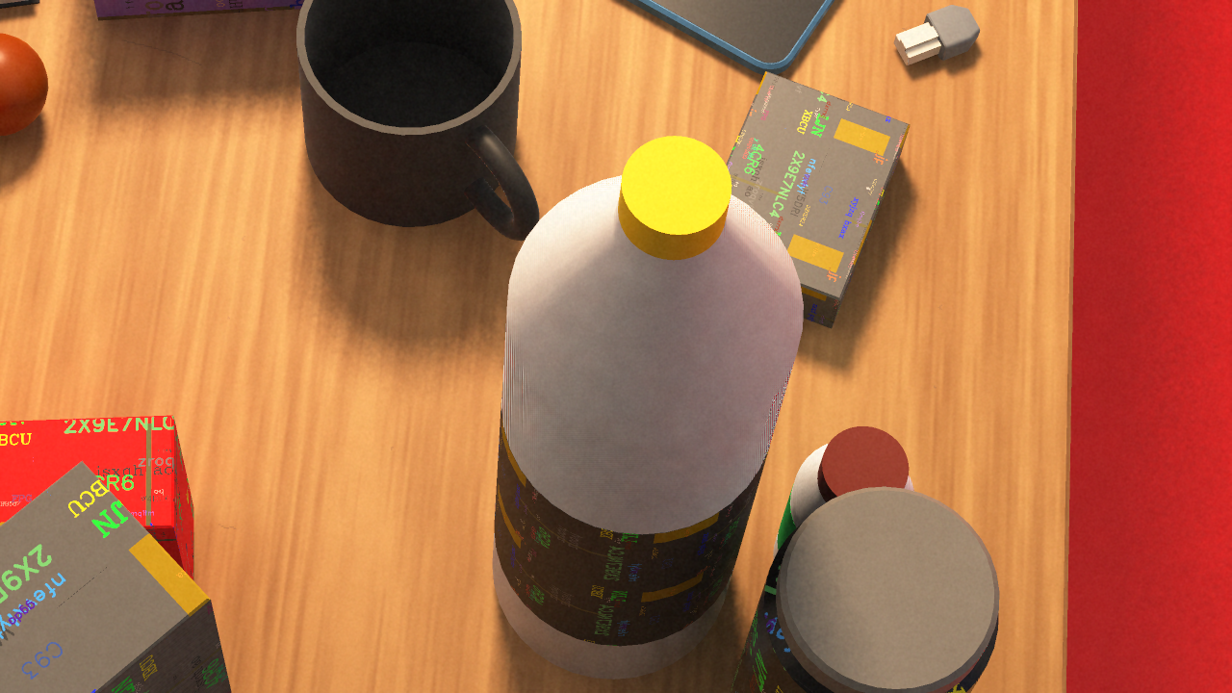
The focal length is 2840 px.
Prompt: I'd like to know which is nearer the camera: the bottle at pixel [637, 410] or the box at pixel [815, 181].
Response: the bottle

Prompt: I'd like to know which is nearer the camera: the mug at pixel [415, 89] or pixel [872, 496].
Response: pixel [872, 496]

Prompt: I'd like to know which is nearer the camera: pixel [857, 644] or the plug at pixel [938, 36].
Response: pixel [857, 644]

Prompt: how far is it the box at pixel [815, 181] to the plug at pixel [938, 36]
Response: 3.7 inches

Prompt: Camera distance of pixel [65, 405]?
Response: 42.0 inches

